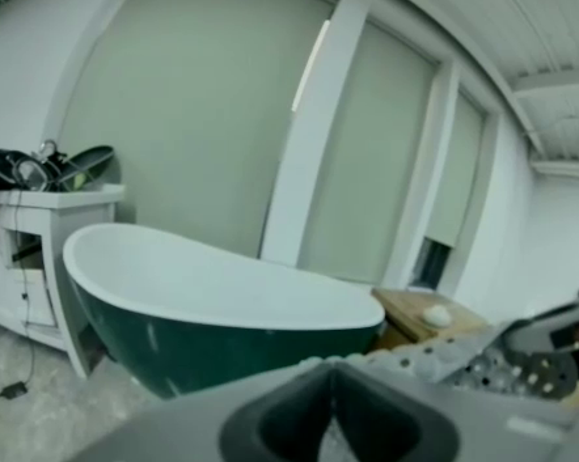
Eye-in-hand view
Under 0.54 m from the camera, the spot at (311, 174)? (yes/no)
No
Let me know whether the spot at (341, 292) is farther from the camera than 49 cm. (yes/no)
Yes
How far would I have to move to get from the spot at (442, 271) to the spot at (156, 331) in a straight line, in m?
2.314 m
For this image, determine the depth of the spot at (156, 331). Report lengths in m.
0.383 m
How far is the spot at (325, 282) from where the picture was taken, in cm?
110.6 cm
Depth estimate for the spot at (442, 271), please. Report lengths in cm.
166.2 cm
